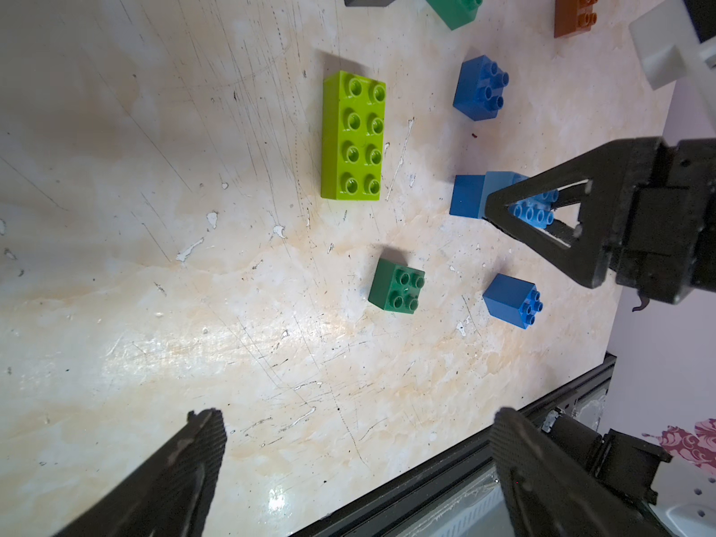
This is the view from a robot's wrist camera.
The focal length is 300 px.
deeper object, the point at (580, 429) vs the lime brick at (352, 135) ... point at (580, 429)
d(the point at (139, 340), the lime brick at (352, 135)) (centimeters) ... 14.7
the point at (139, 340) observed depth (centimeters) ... 14.6
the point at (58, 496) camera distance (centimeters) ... 14.2
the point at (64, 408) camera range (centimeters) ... 13.6
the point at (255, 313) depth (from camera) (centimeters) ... 17.7
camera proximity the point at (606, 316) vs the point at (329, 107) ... point at (329, 107)
